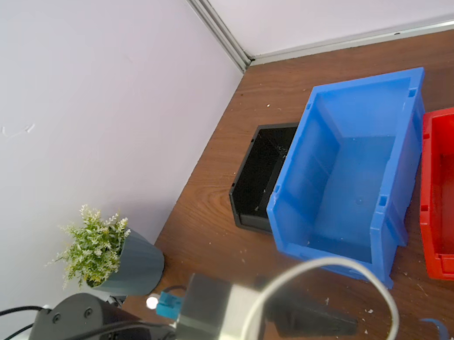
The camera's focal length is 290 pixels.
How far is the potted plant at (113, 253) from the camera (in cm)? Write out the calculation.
True size ≈ 19.7 cm
Endpoints: (71, 243), (163, 266)
Size in the image = sqrt((163 - 71)^2 + (266 - 243)^2) = 95 px
Depth = focal length * true size / size in the image = 290 * 19.7 / 95 = 60.1 cm
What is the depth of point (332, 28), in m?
0.64
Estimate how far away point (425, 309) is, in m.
0.34
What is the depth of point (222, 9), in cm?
74.7
